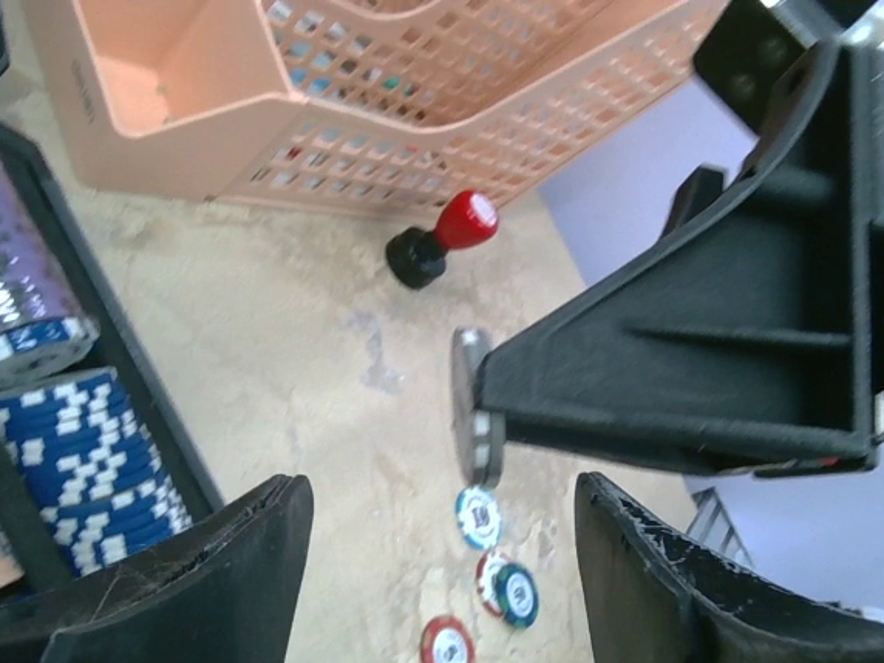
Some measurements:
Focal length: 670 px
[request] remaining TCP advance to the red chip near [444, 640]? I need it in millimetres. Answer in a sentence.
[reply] Counting only the direction the gripper points, the red chip near [444, 640] is ahead of the jaw tips by 57 millimetres.
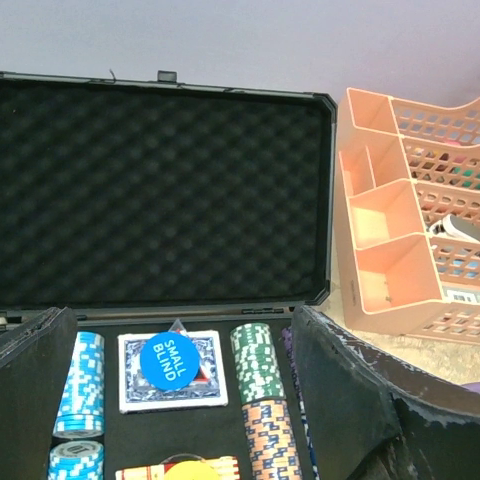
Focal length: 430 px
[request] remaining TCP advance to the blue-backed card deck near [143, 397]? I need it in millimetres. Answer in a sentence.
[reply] Counting only the direction the gripper points, the blue-backed card deck near [143, 397] is ahead of the jaw tips by 62 millimetres.
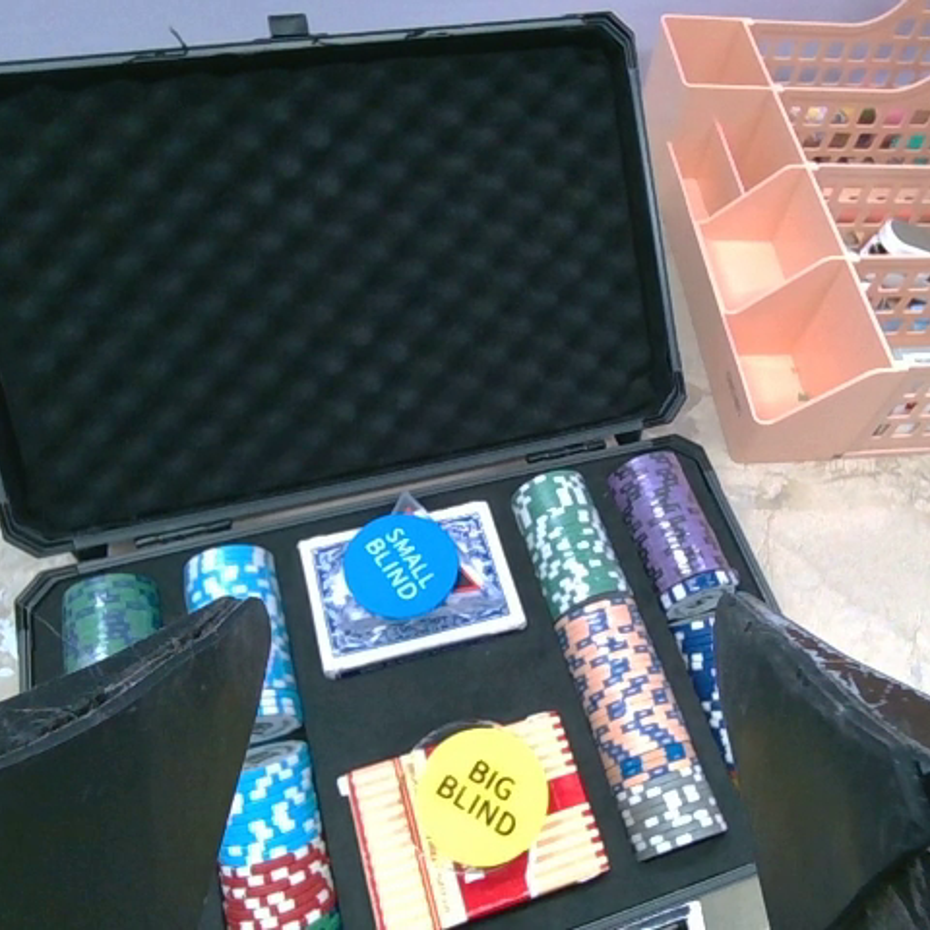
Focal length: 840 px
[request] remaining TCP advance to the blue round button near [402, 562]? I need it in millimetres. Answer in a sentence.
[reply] Counting only the direction the gripper points, the blue round button near [402, 562] is ahead of the jaw tips by 134 millimetres.
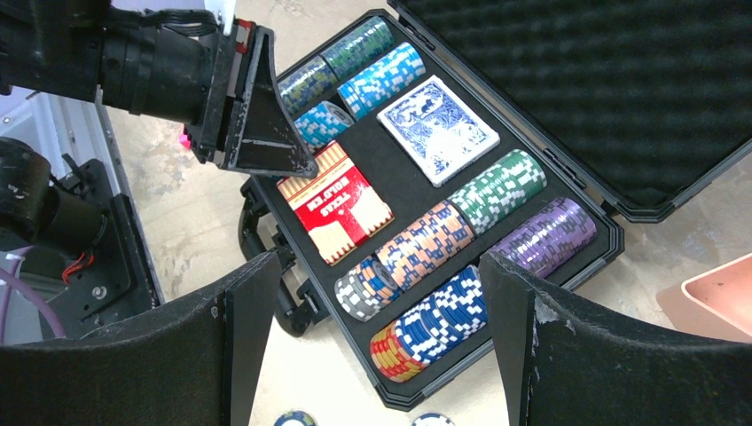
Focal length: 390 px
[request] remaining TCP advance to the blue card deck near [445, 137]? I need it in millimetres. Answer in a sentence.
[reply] Counting only the direction the gripper points, the blue card deck near [445, 137] is ahead of the jaw tips by 171 millimetres.
